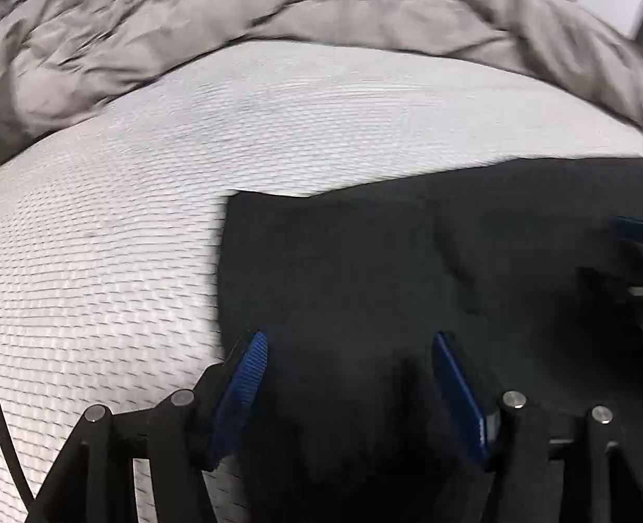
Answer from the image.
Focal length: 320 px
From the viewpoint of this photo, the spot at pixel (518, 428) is 2.3 inches away.
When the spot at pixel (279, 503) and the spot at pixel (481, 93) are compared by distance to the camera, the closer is the spot at pixel (279, 503).
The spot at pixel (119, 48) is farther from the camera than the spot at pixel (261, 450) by 7.7 inches.
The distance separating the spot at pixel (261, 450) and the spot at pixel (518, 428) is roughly 4.0 inches.
